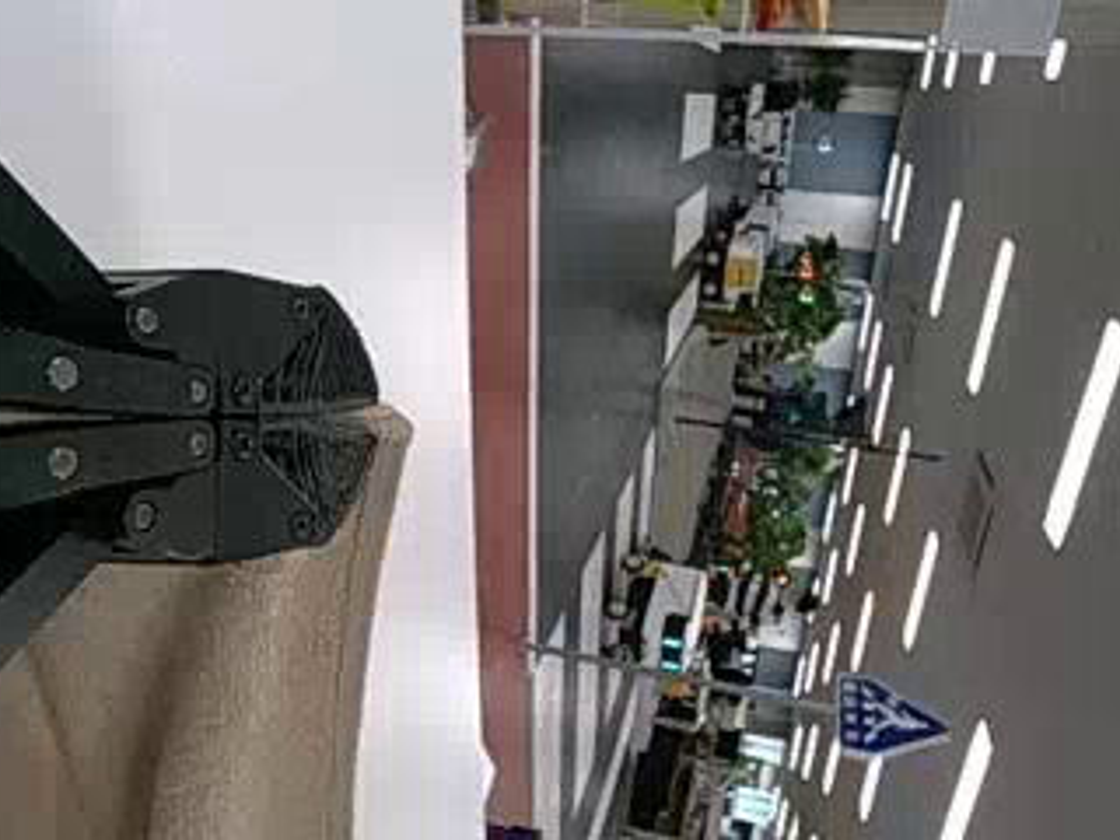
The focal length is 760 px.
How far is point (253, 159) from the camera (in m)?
0.346
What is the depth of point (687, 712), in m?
9.188
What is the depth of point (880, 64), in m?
12.324
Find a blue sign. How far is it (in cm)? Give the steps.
Pixel: (890, 726)
Edges: (838, 717), (932, 717)
Size in pixels = 932 - 838 = 94 px
Real size: about 43.3 cm
Depth = focal length * real size / size in pixels = 760 * 43.3 / 94 = 350.1 cm
